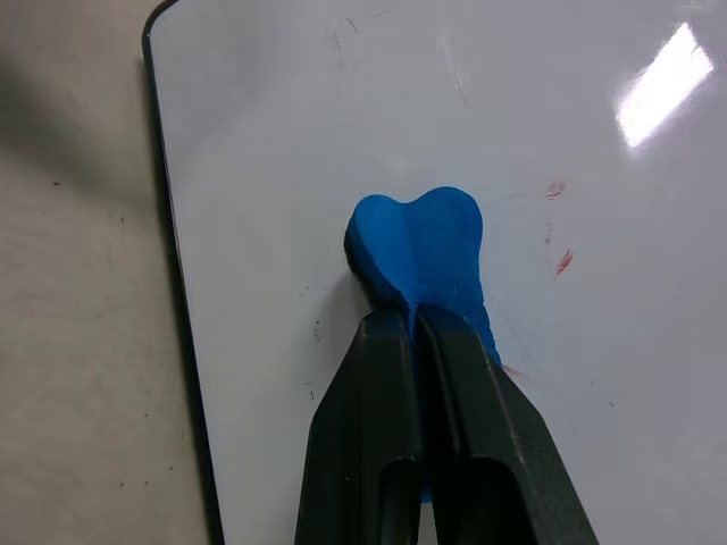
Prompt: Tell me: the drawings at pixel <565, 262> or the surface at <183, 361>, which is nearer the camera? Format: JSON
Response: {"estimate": "drawings at pixel <565, 262>"}

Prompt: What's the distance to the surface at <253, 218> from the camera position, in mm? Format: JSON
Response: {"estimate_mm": 140}

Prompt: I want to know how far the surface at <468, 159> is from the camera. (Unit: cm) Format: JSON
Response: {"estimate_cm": 12.5}

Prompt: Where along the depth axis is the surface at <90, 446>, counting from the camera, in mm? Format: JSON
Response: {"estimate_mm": 117}

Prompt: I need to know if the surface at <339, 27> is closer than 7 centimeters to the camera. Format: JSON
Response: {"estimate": false}

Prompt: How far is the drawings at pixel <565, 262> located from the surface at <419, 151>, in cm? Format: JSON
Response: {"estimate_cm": 5.1}

